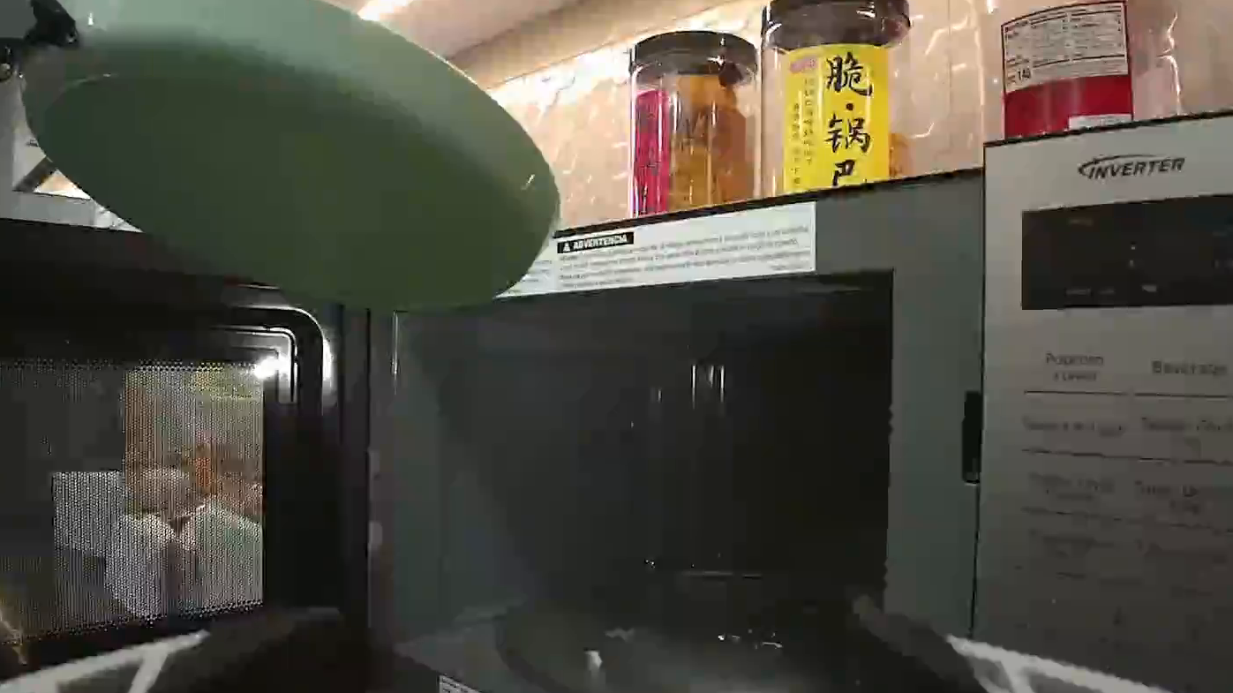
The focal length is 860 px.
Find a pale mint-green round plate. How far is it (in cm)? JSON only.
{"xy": [258, 126], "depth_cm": 22.6}
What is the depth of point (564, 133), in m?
0.983
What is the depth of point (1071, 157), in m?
0.237
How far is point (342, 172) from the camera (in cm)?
24.3
